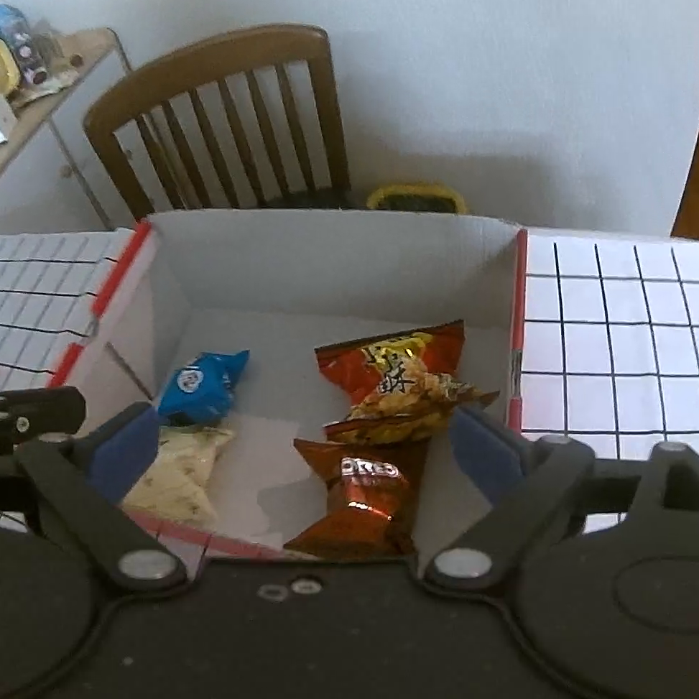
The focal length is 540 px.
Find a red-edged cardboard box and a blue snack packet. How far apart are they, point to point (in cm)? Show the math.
Red-edged cardboard box: at (319, 257), depth ≈ 38.5 cm
Blue snack packet: at (202, 383), depth ≈ 35.9 cm
Difference across the image ≈ 11.9 cm
Depth difference = 38.5 - 35.9 = 2.6 cm
Total distance = sqrt(difference across the image^2 + depth difference^2) = sqrt(11.9^2 + 2.6^2) = 12.2 cm
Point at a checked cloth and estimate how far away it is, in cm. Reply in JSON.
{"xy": [656, 341], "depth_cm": 35.1}
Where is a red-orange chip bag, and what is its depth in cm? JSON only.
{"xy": [403, 376], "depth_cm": 31.0}
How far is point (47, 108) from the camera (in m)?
0.861
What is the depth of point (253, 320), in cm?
44.7
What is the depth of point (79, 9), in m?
1.002
